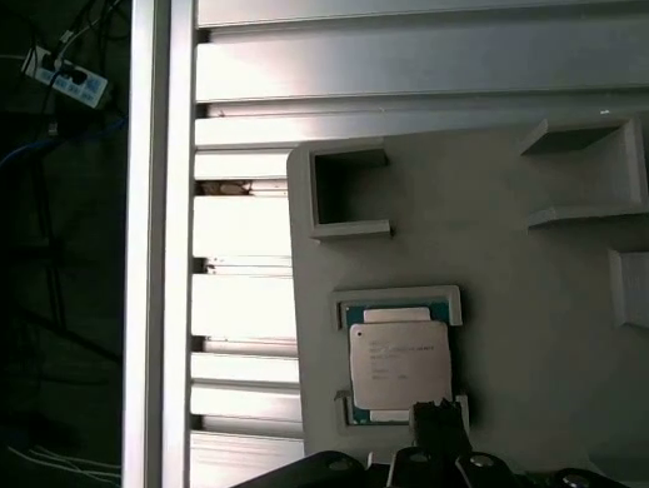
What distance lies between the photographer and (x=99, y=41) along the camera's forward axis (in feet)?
3.736

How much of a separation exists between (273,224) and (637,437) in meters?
0.187

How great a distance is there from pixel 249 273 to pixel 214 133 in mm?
74

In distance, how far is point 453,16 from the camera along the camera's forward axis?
0.780 ft

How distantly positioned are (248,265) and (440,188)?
3.99 inches

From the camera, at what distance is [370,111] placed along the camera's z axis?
0.795 feet

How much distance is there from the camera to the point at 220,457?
24.7cm

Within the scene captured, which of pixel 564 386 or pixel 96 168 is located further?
pixel 96 168

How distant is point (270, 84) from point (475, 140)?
4.10 inches

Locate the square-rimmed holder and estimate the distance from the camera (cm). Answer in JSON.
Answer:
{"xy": [397, 300], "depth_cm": 22.2}

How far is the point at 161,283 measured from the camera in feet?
0.842

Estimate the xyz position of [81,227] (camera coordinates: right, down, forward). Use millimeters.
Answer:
(-572, -40, 1143)

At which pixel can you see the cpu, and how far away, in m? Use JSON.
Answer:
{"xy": [399, 358], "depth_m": 0.216}

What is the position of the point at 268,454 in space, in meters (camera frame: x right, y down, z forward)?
(-0.028, 0.104, 0.243)

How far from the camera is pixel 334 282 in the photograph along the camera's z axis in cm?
23.4

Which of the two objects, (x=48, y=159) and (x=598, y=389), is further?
(x=48, y=159)

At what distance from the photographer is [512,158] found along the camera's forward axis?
0.741 feet

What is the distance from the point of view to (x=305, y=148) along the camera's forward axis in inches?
7.93

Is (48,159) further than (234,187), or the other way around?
(48,159)
